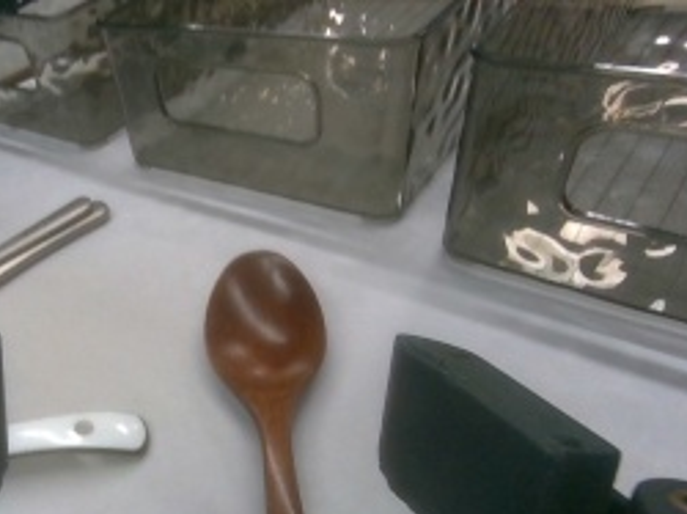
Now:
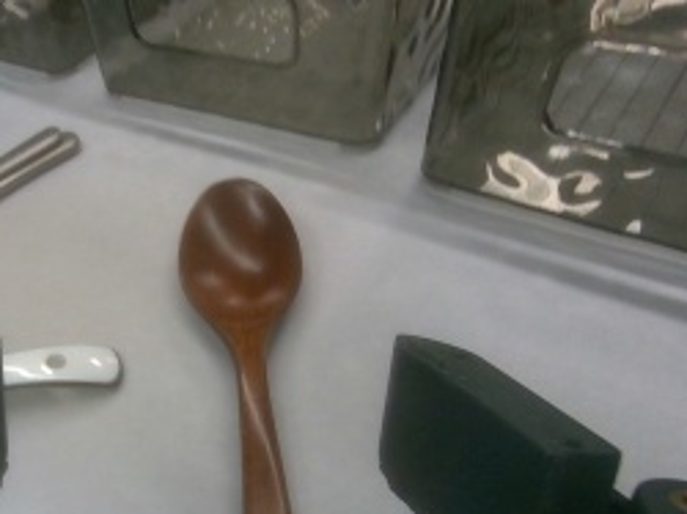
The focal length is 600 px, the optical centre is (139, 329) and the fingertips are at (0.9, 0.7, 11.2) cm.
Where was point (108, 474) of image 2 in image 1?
out of view
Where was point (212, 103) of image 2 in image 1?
[238, 176]
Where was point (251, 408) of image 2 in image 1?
[277, 479]
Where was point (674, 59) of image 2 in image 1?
out of view
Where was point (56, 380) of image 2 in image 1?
[83, 446]
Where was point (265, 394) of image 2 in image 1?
[290, 464]
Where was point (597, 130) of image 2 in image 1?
[616, 209]
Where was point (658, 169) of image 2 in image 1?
[678, 247]
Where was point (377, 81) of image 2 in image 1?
[397, 158]
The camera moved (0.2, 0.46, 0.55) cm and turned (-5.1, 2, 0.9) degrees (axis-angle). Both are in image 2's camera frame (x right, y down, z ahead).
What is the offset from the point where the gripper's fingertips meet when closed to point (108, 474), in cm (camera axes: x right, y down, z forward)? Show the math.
Match in image 1: out of view, so can't triangulate
Estimated depth: about 17.5 cm
Right of the camera = (x - centre x) * depth / focal length = (108 - 139) * 17.5 / 600 = -0.9 cm
Down from the camera = (y - centre y) * depth / focal length = (474 - 329) * 17.5 / 600 = 4.2 cm
From the fingertips = (right, down, depth) - fingertips = (-0.9, 4.2, 17.5) - (0.9, 0.7, 11.2) = (-1.8, 3.5, 6.3) cm
Is that point where the fingertips would close? no
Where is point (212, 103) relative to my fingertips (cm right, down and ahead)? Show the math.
Match in image 1: (238, 176)
Lens distortion: small, but the point shifts too little to triangulate reliably
Estimated depth: about 27.6 cm
Right of the camera = (x - centre x) * depth / focal length = (212 - 139) * 27.6 / 600 = 3.4 cm
Down from the camera = (y - centre y) * depth / focal length = (103 - 329) * 27.6 / 600 = -10.4 cm
From the fingertips = (right, down, depth) - fingertips = (3.4, -10.4, 27.6) - (0.9, 0.7, 11.2) = (2.5, -11.1, 16.4) cm
Is that point where the fingertips would close? no
